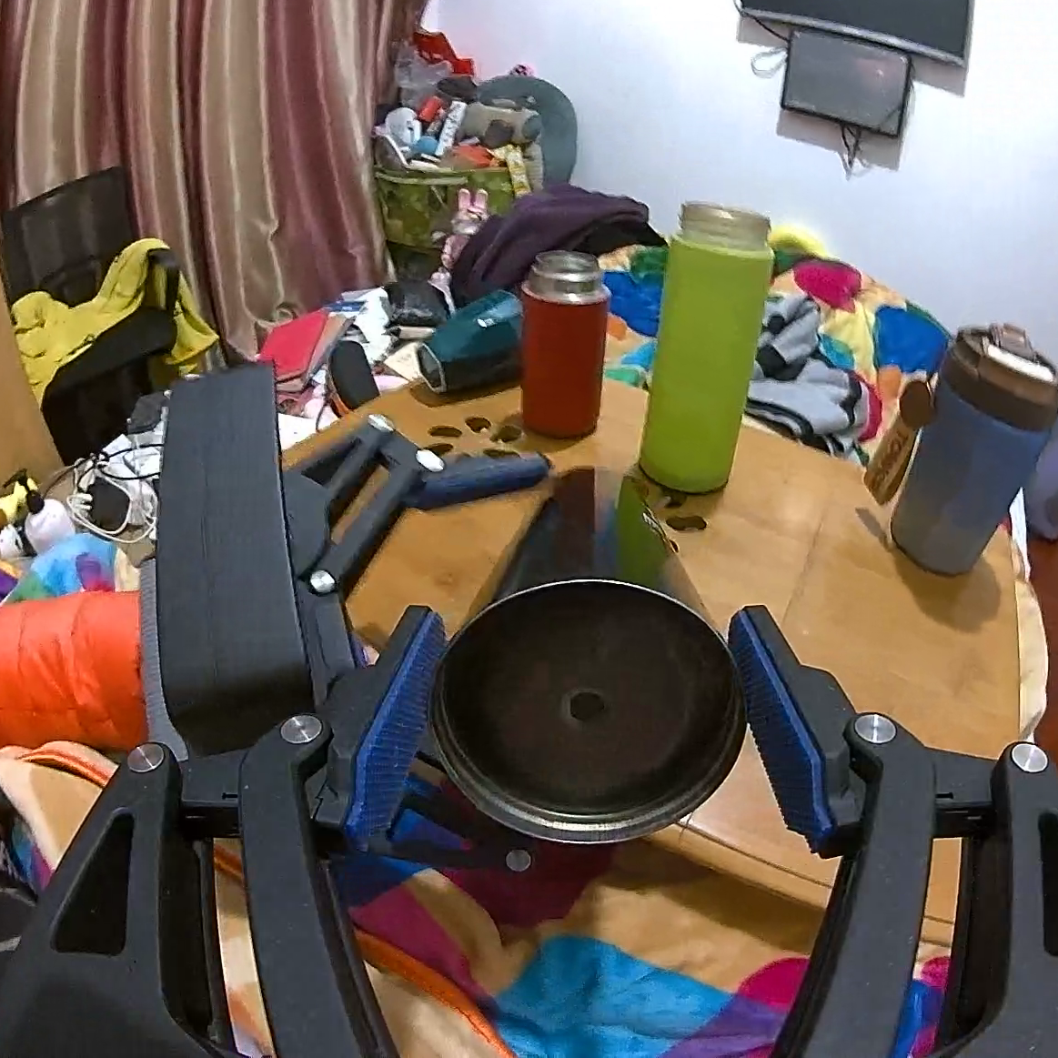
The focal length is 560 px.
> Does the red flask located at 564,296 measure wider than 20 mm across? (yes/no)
yes
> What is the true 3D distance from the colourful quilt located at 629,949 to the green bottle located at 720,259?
~342 mm
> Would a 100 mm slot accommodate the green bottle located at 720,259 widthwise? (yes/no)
yes
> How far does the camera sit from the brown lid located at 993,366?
~238 mm
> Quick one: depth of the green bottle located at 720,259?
~282 mm
